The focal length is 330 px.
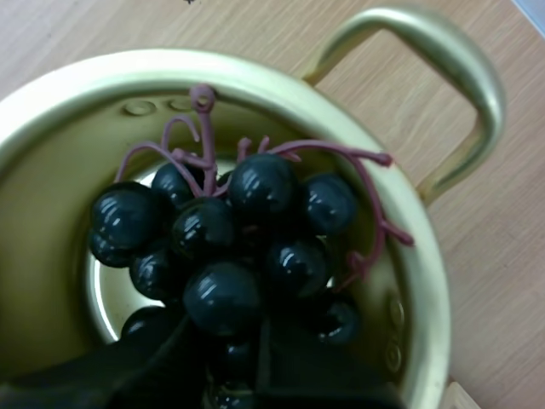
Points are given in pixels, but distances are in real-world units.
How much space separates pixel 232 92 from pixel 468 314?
159mm

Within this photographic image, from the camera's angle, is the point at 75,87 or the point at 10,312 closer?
the point at 75,87

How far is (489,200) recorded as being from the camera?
162 millimetres

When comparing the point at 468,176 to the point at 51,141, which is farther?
the point at 468,176

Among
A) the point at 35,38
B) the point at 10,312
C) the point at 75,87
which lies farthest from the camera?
the point at 35,38

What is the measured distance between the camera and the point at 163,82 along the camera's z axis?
8.9 cm

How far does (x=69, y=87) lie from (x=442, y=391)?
13.3 cm

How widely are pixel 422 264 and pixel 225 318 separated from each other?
0.179 feet

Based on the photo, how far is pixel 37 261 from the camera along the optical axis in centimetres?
13.5

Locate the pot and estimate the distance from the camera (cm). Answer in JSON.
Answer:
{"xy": [426, 282], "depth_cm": 9.0}

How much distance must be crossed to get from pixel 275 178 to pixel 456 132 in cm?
11.8

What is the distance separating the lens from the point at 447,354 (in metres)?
0.089

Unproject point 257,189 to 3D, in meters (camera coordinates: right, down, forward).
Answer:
(-0.004, -0.005, 0.087)

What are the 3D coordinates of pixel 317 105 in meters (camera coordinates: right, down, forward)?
(0.011, -0.027, 0.088)

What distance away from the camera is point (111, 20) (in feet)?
0.513

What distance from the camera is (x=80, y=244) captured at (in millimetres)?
153

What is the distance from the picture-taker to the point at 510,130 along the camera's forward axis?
16.0 cm

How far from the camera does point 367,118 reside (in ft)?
0.524
